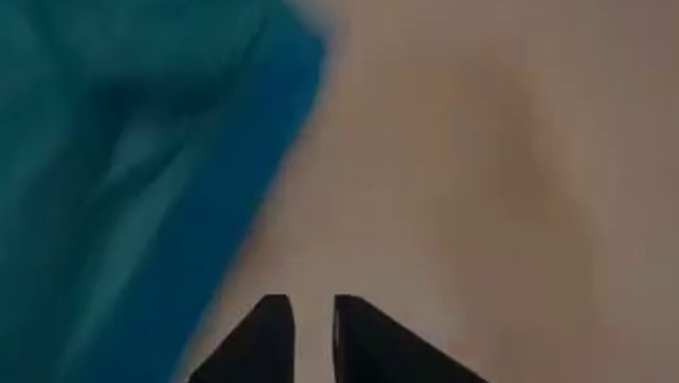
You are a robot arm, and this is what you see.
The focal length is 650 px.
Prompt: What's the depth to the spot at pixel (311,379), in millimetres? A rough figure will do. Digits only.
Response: 168

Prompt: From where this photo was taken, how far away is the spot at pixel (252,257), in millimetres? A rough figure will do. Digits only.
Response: 186

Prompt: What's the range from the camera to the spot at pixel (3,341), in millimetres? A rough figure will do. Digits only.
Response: 173

